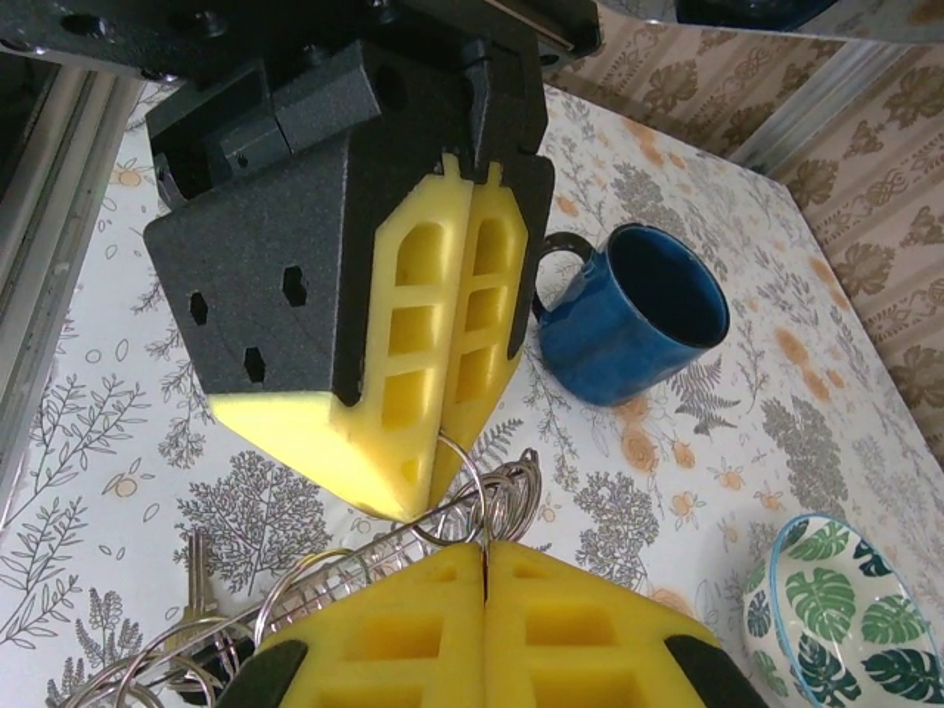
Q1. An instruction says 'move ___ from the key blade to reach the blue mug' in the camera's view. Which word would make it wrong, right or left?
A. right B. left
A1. B

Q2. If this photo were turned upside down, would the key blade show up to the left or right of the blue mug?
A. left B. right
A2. B

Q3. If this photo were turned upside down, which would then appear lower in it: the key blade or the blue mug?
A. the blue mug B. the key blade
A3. A

